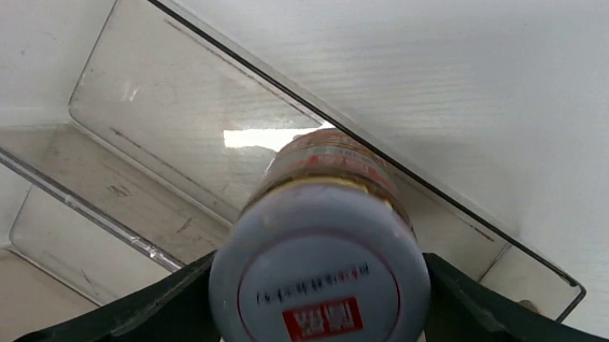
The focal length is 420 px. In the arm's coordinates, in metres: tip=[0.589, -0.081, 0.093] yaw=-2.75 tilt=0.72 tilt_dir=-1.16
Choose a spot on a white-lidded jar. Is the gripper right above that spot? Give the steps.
White-lidded jar: pixel (320, 303)
Going straight down, the gripper lands at: (324, 260)
Offset right in the image ≈ 0.002 m
Offset up in the image ≈ 0.001 m
Image right, in the arm's axes = (cos(yaw), sin(yaw)) = (cos(-2.75), sin(-2.75)) = (-0.924, -0.382)
Image up, in the arm's axes = (-sin(yaw), cos(yaw)) = (0.382, -0.924)
Move = offset right · image right + offset up · image up = 0.002 · (-0.924, -0.382) + 0.001 · (0.382, -0.924) = (-0.001, -0.002) m
New position = tip + move = (0.589, -0.081) + (-0.001, -0.002) = (0.588, -0.083) m
Distance to move = √((-0.001)² + (-0.002)²) = 0.002 m
Lined up (within 0.02 m)? 0.002 < 0.02, so yes
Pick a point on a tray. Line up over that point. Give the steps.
Tray: pixel (163, 88)
Going straight down, the gripper lands at: (324, 260)
Offset right in the image ≈ -0.081 m
Offset up in the image ≈ 0.067 m
Image right, in the arm's axes = (cos(yaw), sin(yaw)) = (cos(-2.75), sin(-2.75)) = (-0.924, -0.382)
Image up, in the arm's axes = (-sin(yaw), cos(yaw)) = (0.382, -0.924)
Move = offset right · image right + offset up · image up = -0.081 · (-0.924, -0.382) + 0.067 · (0.382, -0.924) = (0.100, -0.031) m
New position = tip + move = (0.589, -0.081) + (0.100, -0.031) = (0.689, -0.112) m
Distance to move = √(0.100² + (-0.031)²) = 0.105 m
Lined up before the move (within 0.02 m)? 0.105 ≥ 0.02, so no
